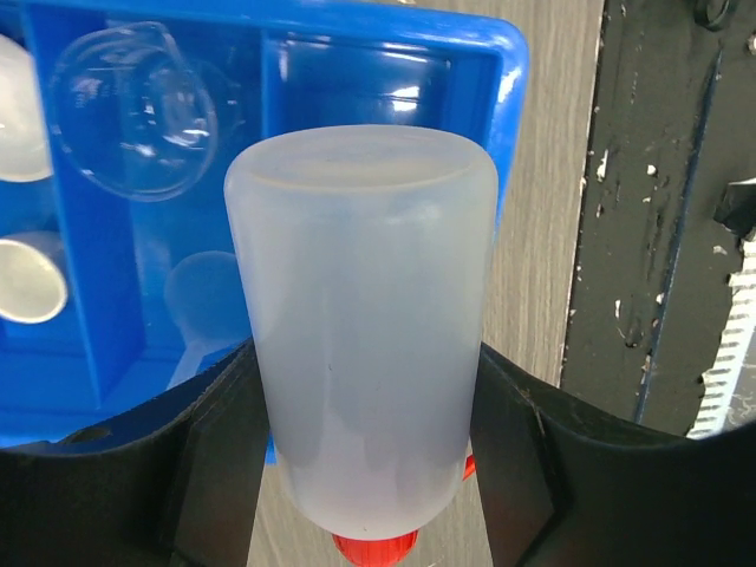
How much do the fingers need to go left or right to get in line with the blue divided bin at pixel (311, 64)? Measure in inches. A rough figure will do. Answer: About 1 inch to the left, I think.
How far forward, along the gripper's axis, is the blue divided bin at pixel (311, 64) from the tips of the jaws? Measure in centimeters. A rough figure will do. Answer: I'd say 14 centimeters.
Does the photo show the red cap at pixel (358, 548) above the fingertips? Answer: No.
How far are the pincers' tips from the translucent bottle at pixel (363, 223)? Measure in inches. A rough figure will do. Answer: Something like 3 inches.
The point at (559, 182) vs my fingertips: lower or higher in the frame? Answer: The point at (559, 182) is higher in the frame.
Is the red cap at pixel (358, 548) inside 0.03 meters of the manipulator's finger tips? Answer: no
